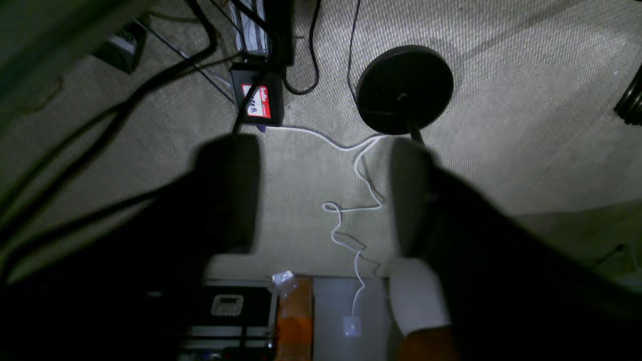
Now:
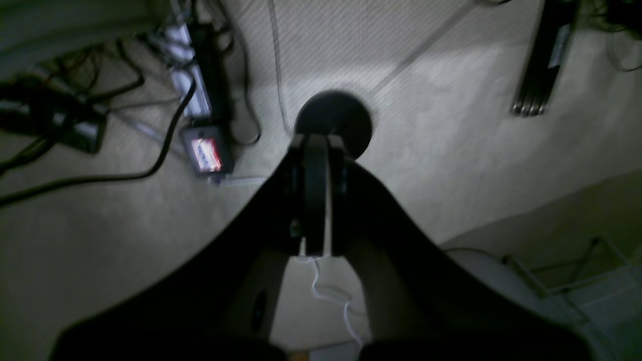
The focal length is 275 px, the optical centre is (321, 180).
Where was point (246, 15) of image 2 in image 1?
out of view
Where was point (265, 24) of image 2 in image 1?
out of view
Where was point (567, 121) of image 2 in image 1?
out of view
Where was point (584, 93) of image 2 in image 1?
out of view
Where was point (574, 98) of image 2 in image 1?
out of view
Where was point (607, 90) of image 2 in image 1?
out of view
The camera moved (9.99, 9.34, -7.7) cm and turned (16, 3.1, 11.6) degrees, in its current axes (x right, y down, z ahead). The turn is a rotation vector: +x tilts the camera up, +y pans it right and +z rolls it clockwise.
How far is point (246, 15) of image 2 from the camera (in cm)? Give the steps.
Match in image 1: out of view, so can't triangulate
Depth: about 30.6 cm
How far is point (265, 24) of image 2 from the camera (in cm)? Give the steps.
Match in image 1: out of view, so can't triangulate
Depth: about 31.4 cm
